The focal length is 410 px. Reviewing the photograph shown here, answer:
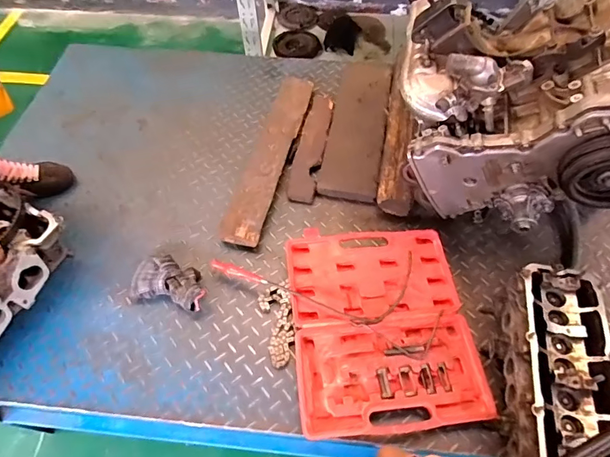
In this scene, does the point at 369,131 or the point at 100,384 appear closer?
the point at 100,384

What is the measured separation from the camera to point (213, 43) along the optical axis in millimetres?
2498

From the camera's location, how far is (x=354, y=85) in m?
1.21

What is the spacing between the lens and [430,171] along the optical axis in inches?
32.22

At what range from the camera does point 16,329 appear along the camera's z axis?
83.8cm

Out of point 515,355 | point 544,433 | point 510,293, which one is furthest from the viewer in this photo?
point 510,293

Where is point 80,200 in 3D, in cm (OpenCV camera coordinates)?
(-55.8, -7.0, 102.1)

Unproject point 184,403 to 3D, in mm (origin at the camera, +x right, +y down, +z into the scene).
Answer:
(-224, 325, 762)

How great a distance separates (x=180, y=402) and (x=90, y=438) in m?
0.87

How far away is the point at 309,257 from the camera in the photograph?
34.79 inches

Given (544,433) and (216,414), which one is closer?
(544,433)

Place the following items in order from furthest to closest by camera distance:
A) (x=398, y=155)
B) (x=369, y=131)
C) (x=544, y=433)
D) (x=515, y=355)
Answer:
(x=369, y=131) → (x=398, y=155) → (x=515, y=355) → (x=544, y=433)

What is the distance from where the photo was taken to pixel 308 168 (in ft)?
3.42

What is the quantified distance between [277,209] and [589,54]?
2.262 ft

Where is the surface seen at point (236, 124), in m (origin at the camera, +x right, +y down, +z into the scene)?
(-0.195, -0.297, 1.166)

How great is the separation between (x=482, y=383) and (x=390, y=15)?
7.549 feet

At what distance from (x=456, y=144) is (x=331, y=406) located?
0.53 meters

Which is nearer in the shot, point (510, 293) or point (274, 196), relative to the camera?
point (510, 293)

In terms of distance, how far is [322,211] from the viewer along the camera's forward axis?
100.4 cm

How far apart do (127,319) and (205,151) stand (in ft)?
1.58

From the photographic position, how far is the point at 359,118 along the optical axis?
3.637 feet

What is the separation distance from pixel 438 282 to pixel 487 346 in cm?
15.3

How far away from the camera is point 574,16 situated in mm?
796
